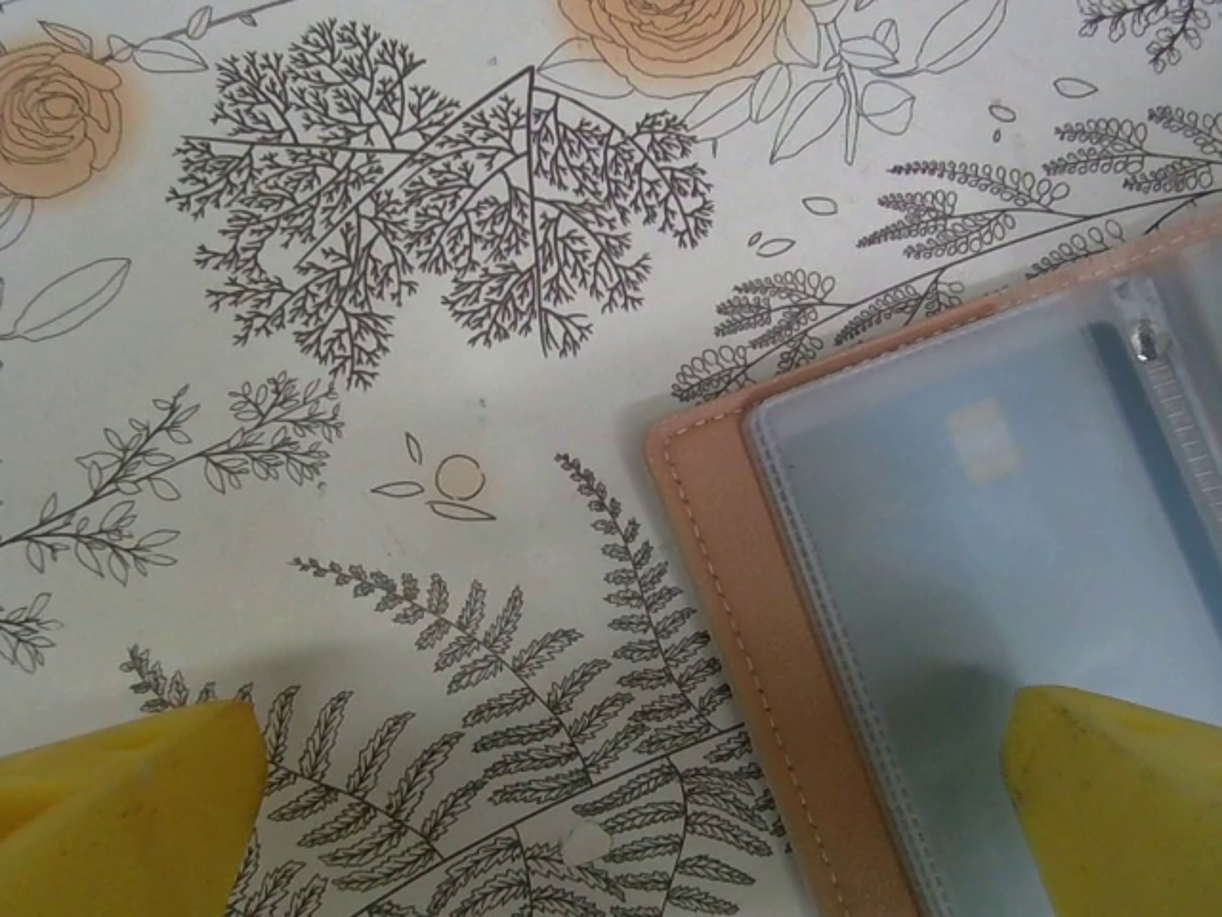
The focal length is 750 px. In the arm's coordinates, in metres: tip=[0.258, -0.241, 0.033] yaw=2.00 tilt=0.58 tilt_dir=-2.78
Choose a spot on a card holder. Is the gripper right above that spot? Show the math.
Card holder: pixel (961, 511)
Going straight down, the gripper lands at: (626, 703)
Offset right in the image ≈ 0.049 m
Offset up in the image ≈ 0.027 m
Image right, in the arm's axes = (cos(yaw), sin(yaw)) = (cos(2.00), sin(2.00)) = (-0.416, 0.909)
Image up, in the arm's axes = (-sin(yaw), cos(yaw)) = (-0.909, -0.416)
Move = offset right · image right + offset up · image up = 0.049 · (-0.416, 0.909) + 0.027 · (-0.909, -0.416) = (-0.045, 0.033) m
Target = tip + move = (0.258, -0.241) + (-0.045, 0.033) = (0.213, -0.208) m
Length of the move = √((-0.045)² + 0.033²) = 0.056 m
Lined up (within 0.02 m)? 0.056 ≥ 0.02, so no
